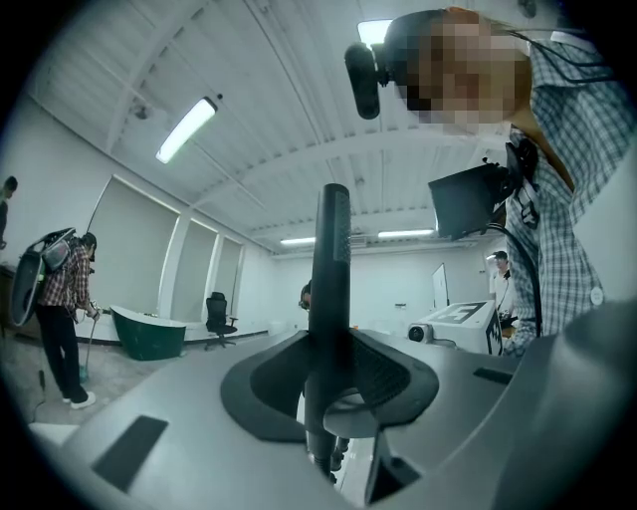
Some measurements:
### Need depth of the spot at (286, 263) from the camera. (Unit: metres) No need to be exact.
Around 5.35 metres

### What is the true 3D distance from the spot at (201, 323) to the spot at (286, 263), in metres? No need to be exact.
Around 3.26 metres

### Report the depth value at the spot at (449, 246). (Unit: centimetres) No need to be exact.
Around 369 centimetres

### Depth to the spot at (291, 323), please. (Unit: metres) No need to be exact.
Around 4.72 metres

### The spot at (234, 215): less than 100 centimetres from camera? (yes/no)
No

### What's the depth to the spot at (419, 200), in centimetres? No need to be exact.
Around 268 centimetres

